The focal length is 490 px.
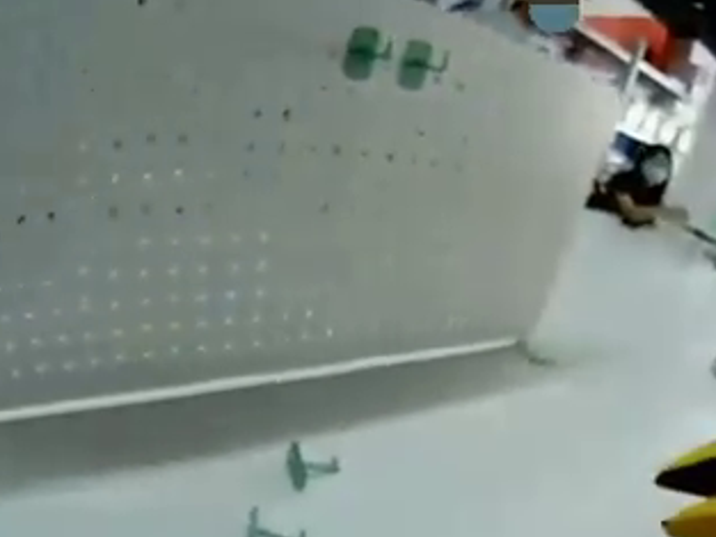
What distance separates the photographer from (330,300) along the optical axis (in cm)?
47.1

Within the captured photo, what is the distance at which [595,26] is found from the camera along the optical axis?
3501mm

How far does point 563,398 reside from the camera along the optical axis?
0.531 m

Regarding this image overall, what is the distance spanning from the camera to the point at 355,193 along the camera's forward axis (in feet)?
1.412

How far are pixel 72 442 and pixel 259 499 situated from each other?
17.6cm

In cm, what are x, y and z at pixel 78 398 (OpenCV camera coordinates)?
(-26.1, 10.3, 38.1)

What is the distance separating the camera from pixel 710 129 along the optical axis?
436.4 centimetres

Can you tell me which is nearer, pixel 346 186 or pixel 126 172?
pixel 126 172

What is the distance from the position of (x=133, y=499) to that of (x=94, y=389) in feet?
0.387

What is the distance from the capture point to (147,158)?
1.101 ft

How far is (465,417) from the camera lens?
471 millimetres

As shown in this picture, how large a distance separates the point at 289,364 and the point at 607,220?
5.625ft

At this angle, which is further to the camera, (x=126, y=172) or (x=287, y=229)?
(x=287, y=229)

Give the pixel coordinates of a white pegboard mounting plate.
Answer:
(186, 202)

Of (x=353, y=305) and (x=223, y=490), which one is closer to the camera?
(x=223, y=490)

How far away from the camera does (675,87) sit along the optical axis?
11.999 ft

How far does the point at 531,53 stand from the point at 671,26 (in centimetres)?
497.2

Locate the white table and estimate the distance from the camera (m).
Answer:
(483,499), 0.366 m

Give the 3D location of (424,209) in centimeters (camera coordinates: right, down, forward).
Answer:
(6.3, -5.8, 47.1)
